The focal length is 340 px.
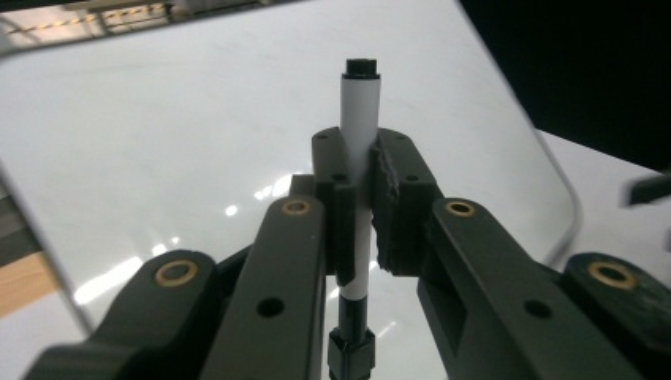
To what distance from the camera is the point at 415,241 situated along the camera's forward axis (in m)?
0.088

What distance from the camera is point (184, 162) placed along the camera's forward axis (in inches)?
7.71

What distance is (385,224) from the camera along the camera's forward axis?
0.300 feet

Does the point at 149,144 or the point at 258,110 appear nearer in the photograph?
the point at 149,144

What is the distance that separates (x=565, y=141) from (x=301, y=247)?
59.6cm

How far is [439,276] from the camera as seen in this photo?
80 mm

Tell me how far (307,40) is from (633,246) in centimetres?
39.5

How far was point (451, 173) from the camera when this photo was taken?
28.4cm

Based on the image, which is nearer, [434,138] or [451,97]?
[434,138]

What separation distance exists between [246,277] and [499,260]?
4.7cm

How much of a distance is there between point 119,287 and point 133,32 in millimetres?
147

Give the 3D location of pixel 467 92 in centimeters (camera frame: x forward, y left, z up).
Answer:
(32.3, -12.5, 9.2)

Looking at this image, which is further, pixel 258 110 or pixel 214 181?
pixel 258 110

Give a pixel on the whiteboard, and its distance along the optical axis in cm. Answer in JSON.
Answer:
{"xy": [159, 143], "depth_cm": 19.3}

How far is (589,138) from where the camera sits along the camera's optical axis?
0.689 meters

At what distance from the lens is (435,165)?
0.279m

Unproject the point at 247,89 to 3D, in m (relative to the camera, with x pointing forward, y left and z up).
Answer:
(0.225, 0.058, 0.066)

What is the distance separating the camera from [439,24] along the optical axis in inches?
13.12
